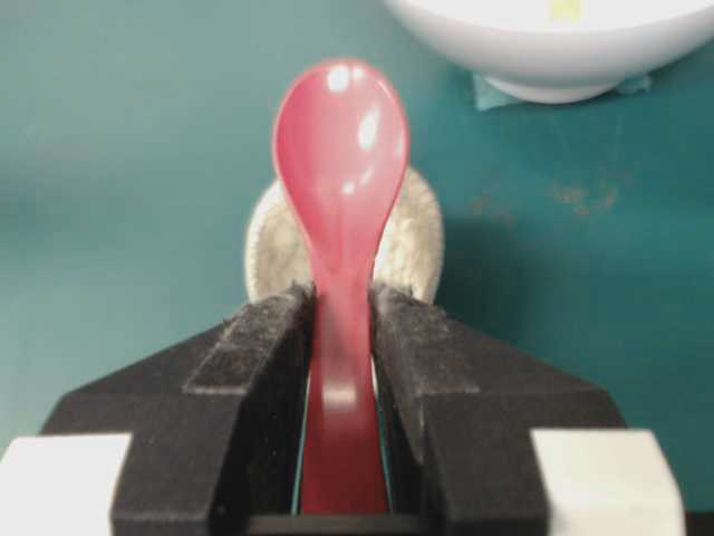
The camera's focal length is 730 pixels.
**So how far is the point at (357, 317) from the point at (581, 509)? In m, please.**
0.095 m

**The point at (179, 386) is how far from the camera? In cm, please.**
9.2 cm

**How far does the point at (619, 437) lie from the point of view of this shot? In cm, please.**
7.9 cm

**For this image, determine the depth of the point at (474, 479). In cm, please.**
7.4 cm

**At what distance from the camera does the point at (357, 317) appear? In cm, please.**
16.2 cm

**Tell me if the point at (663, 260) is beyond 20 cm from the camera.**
yes

